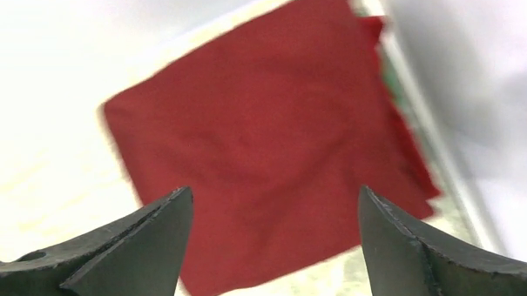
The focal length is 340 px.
Relative to my gripper, is the maroon cloth located at column 267, row 119 on the left or the right?
=> Left
